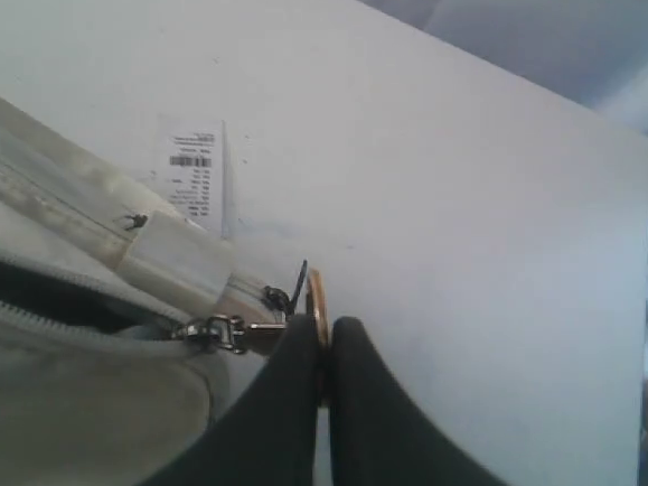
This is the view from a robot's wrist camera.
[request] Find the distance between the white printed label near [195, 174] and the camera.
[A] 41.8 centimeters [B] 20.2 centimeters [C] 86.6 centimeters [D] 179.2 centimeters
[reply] [A] 41.8 centimeters
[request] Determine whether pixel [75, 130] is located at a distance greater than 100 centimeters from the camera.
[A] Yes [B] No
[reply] [B] No
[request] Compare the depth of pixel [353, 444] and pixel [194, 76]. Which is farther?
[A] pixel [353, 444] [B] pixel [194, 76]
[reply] [B] pixel [194, 76]
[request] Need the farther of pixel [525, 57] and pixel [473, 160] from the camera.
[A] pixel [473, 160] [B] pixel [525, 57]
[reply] [B] pixel [525, 57]
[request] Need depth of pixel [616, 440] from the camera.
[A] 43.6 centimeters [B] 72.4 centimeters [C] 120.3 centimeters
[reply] [A] 43.6 centimeters
